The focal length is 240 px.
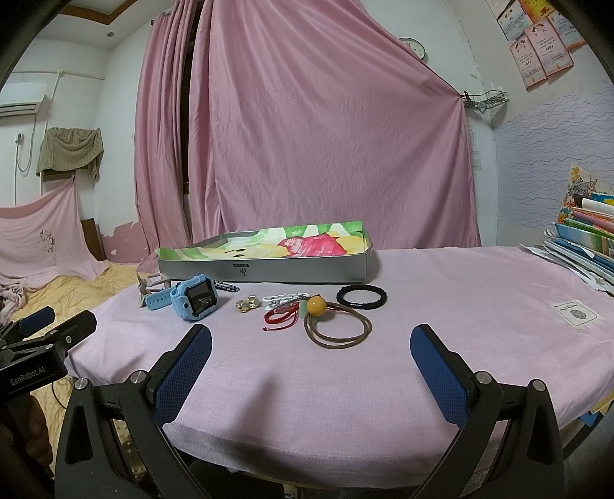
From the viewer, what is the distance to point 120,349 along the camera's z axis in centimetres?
16.1

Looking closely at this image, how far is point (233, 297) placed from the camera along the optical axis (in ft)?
0.90

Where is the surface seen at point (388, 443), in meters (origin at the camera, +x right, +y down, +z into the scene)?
(0.040, 0.093, 0.087)

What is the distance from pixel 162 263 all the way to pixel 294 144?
0.97 m

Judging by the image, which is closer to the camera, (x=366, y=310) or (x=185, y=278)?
(x=366, y=310)

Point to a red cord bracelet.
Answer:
[280,316]

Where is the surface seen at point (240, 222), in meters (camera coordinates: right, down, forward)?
(-0.342, -0.185, 1.135)

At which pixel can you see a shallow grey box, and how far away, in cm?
[265,269], 30.1 cm

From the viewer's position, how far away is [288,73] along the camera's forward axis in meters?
1.01

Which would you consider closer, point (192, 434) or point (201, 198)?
point (192, 434)

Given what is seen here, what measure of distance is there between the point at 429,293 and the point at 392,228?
914 millimetres

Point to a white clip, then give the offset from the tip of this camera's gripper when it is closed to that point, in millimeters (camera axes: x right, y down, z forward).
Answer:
(286, 296), offset (-27, 7, 140)

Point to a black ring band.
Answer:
(362, 296)

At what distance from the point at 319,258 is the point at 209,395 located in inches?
7.70

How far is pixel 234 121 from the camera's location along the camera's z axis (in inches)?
41.93

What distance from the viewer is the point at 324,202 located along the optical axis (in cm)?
112.8

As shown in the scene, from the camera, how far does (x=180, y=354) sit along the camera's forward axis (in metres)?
0.08

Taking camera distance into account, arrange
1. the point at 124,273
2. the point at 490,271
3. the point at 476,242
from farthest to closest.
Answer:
the point at 124,273 → the point at 476,242 → the point at 490,271

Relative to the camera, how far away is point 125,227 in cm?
167.8

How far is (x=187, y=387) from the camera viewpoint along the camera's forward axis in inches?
3.09

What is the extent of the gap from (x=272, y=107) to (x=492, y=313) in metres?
1.30

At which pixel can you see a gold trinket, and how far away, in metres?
(248, 304), 0.247 metres

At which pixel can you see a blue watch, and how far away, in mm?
(192, 299), 219 mm
